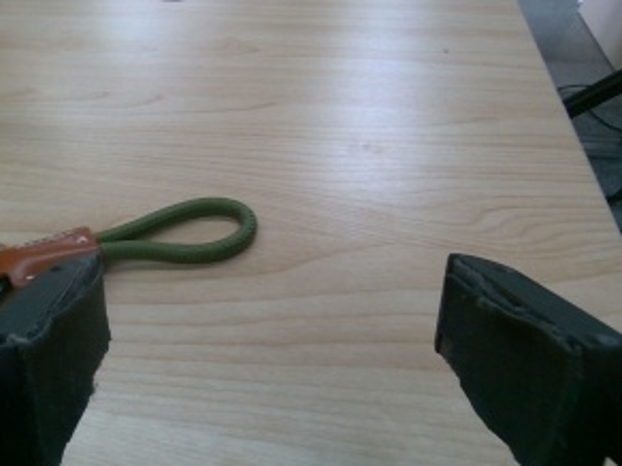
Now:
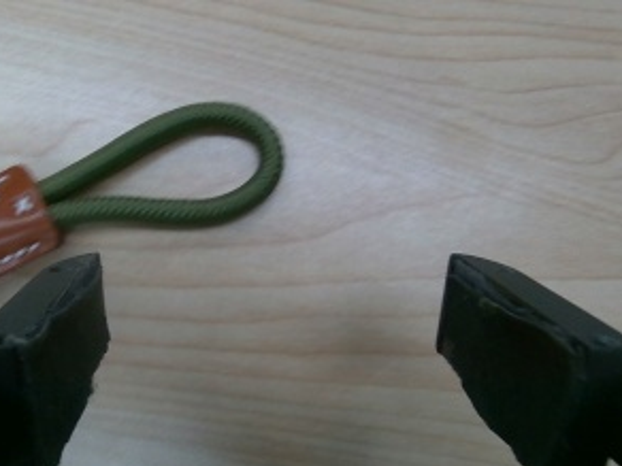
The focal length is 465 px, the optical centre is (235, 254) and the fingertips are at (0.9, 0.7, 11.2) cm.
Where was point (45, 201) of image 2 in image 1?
[96, 241]
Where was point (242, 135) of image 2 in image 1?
[229, 215]
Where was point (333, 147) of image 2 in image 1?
[290, 223]
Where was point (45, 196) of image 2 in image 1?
[97, 239]
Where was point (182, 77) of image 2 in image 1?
[193, 192]
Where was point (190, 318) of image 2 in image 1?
[189, 323]
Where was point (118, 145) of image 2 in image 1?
[149, 216]
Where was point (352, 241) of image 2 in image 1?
[309, 272]
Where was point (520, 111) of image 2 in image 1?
[410, 202]
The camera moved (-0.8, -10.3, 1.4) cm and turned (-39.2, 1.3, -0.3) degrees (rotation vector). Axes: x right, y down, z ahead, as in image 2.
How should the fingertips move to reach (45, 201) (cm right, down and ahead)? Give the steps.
Same point in image 1: (96, 241)
Lens distortion: small
With the camera's turn undone = (96, 241) rotated by (39.2, -1.3, 0.3) degrees = (38, -151)
Shift in y = -151 - 201 = -352 px
Pixels from centre = -151 - 254 = -405 px
Depth = (focal length * move down - pixels from centre * move ahead) / shift = (465 * (-10.3) - (-405) * 1.4) / (-352) = (-4789.5 - (-567)) / (-352) = -4222.5 / (-352) = 12.0 cm
Right of the camera = (x - centre x) * depth / focal length = (45 - 235) * 12.0 / 465 = -4.9 cm
Down from the camera = (y - centre y) * depth / focal length = (201 - 254) * 12.0 / 465 = -1.4 cm
From the fingertips = (right, down, depth) - fingertips = (-4.9, -1.4, 12.0) - (0.9, 0.7, 11.2) = (-5.8, -2.1, 0.8) cm
Would closing now pinch that exact spot? no
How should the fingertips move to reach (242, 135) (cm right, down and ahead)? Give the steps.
Same point in image 1: (229, 215)
Lens distortion: small
With the camera's turn undone = (229, 215) rotated by (39.2, -1.3, 0.3) degrees = (215, -195)
Shift in y = -195 - 135 = -330 px
Pixels from centre = -195 - 254 = -449 px
Depth = (focal length * move down - pixels from centre * move ahead) / shift = (465 * (-10.3) - (-449) * 1.4) / (-330) = (-4789.5 - (-628.6)) / (-330) = -4160.9 / (-330) = 12.6 cm
Right of the camera = (x - centre x) * depth / focal length = (242 - 235) * 12.6 / 465 = 0.2 cm
Down from the camera = (y - centre y) * depth / focal length = (135 - 254) * 12.6 / 465 = -3.2 cm
From the fingertips = (right, down, depth) - fingertips = (0.2, -3.2, 12.6) - (0.9, 0.7, 11.2) = (-0.7, -3.9, 1.4) cm
Would closing now pinch that exact spot? no
